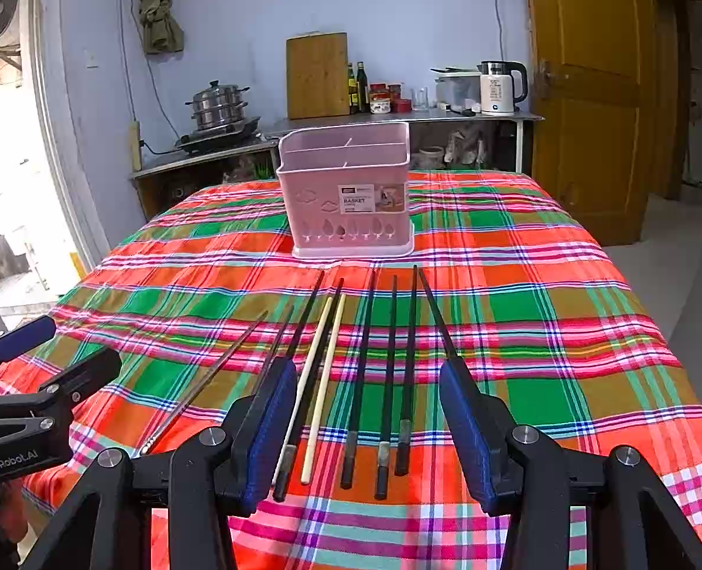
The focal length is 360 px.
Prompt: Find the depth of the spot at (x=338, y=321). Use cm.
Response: Roughly 32 centimeters

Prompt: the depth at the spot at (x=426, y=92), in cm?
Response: Roughly 156 centimeters

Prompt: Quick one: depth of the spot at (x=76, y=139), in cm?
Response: Roughly 103 centimeters

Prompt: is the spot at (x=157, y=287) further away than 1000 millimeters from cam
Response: No

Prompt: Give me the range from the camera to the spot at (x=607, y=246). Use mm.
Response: Roughly 1700 millimeters

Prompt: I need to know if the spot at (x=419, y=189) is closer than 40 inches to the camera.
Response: Yes

